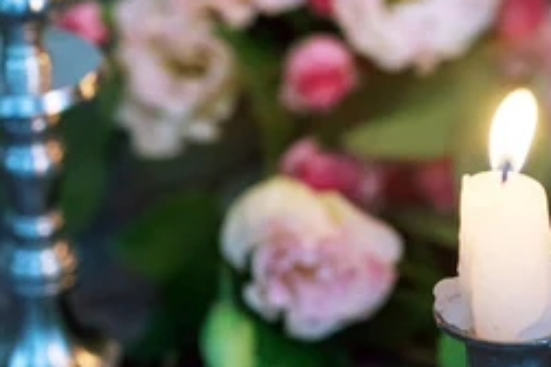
> To grasp the pink rose @ x=310, y=258, what opening width is needed?
Something like 2.3 inches.
